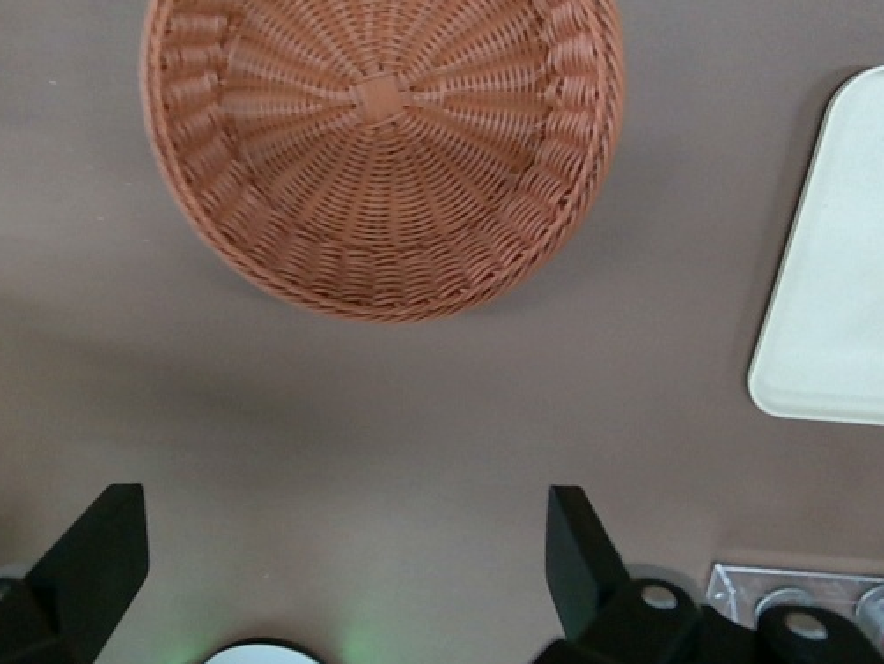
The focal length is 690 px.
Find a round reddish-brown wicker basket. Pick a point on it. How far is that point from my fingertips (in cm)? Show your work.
Where the fingertips would meet: at (352, 495), depth ≈ 16.3 cm
Round reddish-brown wicker basket: at (384, 73), depth ≈ 45.1 cm
Ahead = object depth - fingertip depth = 45.1 - 16.3 = 28.8 cm
Right of the fingertips ≈ 0.0 cm
Down from the fingertips ≈ -18.7 cm
Straight-line distance = sqrt(ahead^2 + right^2 + down^2) = sqrt(28.8^2 + 0.0^2 + (-18.7)^2) = 34.3 cm
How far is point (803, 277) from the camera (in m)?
0.50
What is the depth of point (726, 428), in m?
0.55
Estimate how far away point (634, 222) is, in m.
0.49
